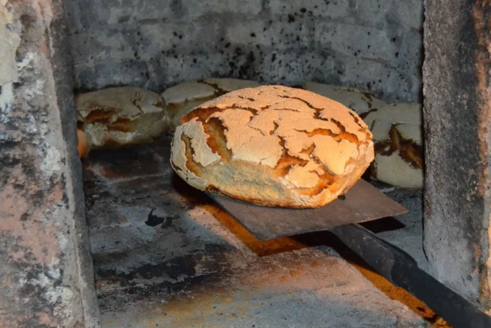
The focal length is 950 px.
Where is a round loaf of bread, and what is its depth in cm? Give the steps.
Pixel: (272, 147)
Edge pixels: (172, 145), (372, 150)
Apparent size = √((372 - 172)² + (150 - 145)²) = 200 px
True size ≈ 28.0 cm
Depth = focal length × true size / apparent size = 950 × 28.0 / 200 = 133.0 cm
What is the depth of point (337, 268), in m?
1.502
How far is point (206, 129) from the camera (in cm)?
137.5
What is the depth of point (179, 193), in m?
1.818
